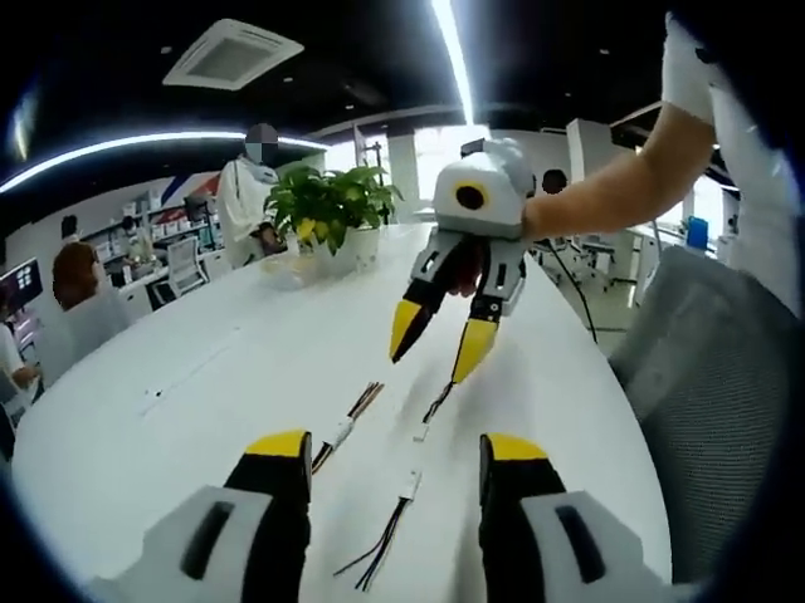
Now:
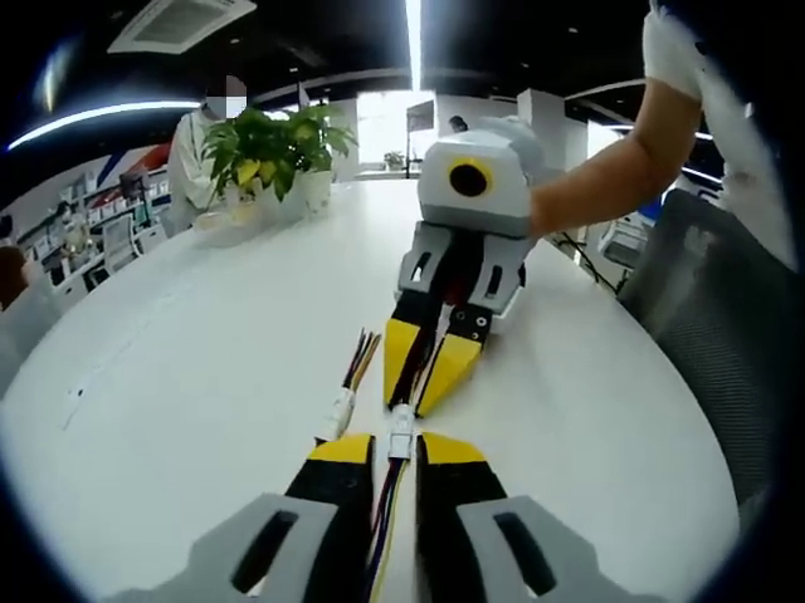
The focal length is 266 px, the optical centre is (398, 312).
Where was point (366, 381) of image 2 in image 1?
[367, 412]
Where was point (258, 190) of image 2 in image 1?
[314, 243]
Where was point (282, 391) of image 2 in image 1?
[314, 412]
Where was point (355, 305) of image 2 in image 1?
[376, 358]
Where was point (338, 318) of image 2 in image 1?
[362, 367]
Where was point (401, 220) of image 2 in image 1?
hidden
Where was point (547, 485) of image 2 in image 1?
[456, 498]
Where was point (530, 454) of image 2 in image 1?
[453, 475]
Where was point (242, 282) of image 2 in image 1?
[298, 328]
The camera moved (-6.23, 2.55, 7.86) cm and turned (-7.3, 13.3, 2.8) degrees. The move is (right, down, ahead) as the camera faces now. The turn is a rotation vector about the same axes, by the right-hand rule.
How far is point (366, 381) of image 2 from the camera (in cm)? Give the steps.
Same point in image 1: (367, 412)
Lens distortion: small
With the camera's turn undone = (367, 412) rotated by (7.3, -13.3, -2.8) degrees = (308, 382)
Shift in x = 308 - 366 = -58 px
Pixels from centre = 308 - 398 = -90 px
Depth = (focal length * move right - pixels from centre * move ahead) / shift = (266 * (-6.23) - (-90) * 7.86) / (-58) = (-1657.18 - (-707.4)) / (-58) = -949.78 / (-58) = 16.4 cm
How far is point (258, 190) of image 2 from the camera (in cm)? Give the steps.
Same point in image 1: (314, 243)
Lens distortion: too large to triangulate
Depth: about 48.3 cm
